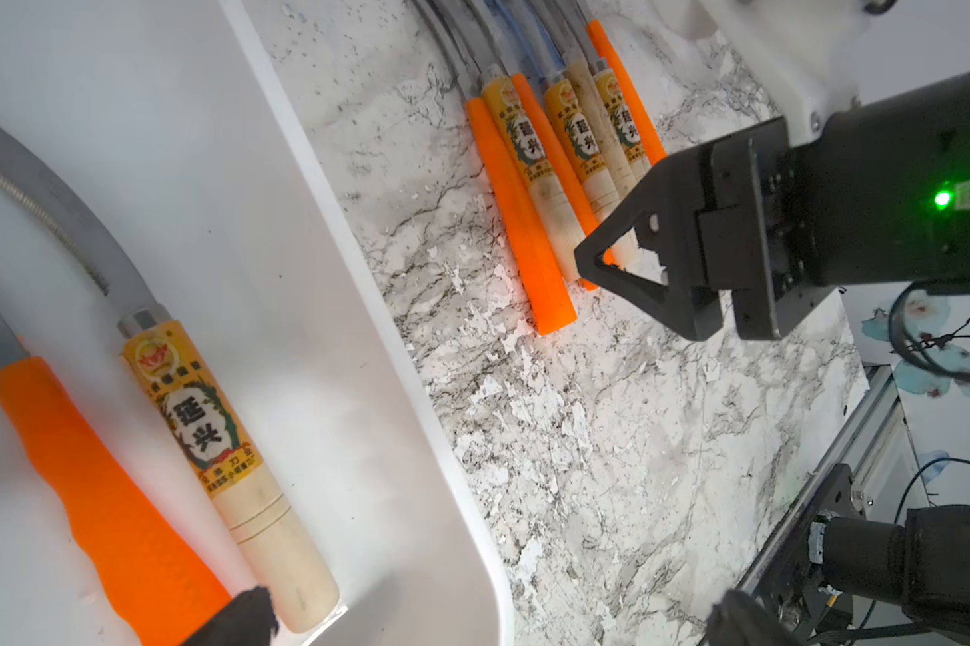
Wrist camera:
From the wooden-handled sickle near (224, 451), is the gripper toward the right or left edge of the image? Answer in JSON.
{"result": "right"}
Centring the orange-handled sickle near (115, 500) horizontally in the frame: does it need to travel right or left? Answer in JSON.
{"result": "right"}
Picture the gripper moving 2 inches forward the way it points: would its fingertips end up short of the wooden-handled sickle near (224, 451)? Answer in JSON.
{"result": true}
